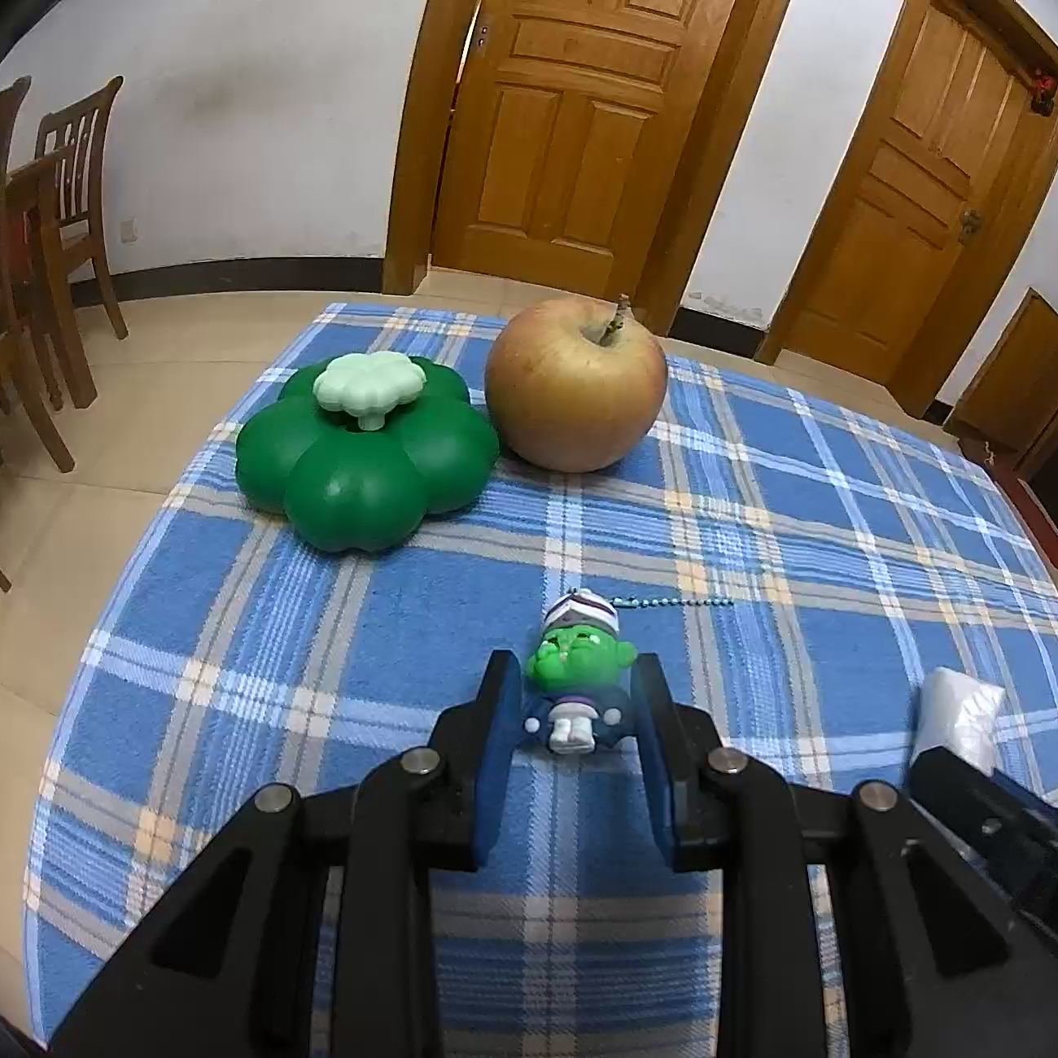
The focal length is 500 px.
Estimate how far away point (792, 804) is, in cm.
6.3
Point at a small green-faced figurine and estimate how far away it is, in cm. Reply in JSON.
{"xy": [579, 659], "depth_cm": 11.3}
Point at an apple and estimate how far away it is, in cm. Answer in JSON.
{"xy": [575, 383], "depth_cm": 16.2}
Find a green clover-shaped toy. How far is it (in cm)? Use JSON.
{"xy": [349, 487], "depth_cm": 13.8}
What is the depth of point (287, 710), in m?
0.112
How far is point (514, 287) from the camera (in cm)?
164.0
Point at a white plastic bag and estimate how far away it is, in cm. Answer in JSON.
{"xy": [959, 706], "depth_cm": 13.7}
